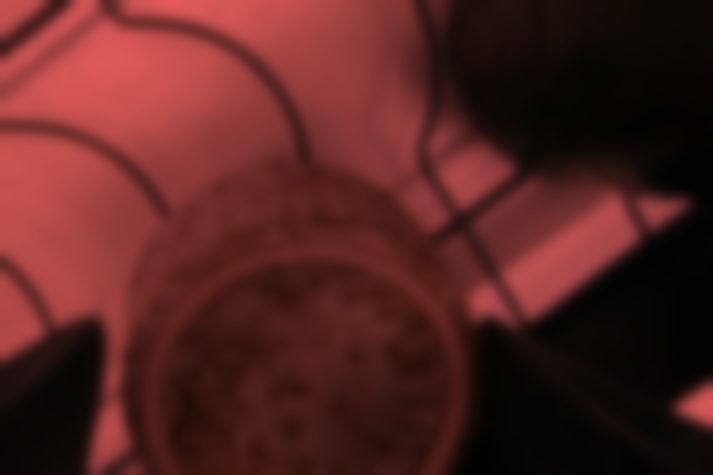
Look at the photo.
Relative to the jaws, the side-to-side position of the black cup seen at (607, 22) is 4.6 centimeters to the right.
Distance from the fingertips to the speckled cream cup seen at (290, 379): 1.8 centimeters.
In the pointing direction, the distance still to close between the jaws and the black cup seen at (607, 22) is 0.8 centimeters.
